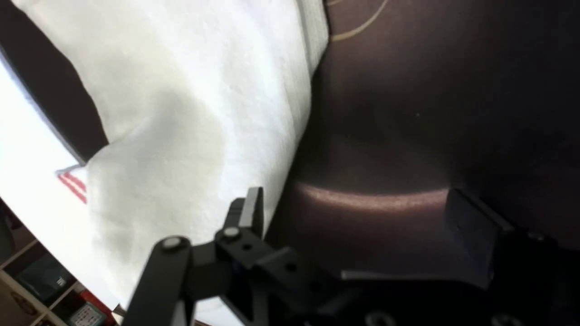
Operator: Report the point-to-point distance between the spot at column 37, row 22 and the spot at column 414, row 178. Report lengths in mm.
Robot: 219 millimetres
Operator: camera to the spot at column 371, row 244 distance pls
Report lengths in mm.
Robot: 176 millimetres
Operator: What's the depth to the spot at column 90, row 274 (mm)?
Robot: 446 millimetres
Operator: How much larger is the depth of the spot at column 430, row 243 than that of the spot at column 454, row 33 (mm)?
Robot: 37 millimetres
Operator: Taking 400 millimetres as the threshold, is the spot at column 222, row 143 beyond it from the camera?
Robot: No
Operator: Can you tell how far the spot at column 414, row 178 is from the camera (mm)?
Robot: 165 millimetres
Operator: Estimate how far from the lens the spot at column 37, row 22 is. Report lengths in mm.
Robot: 183 millimetres
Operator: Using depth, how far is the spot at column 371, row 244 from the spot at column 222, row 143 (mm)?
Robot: 97 millimetres
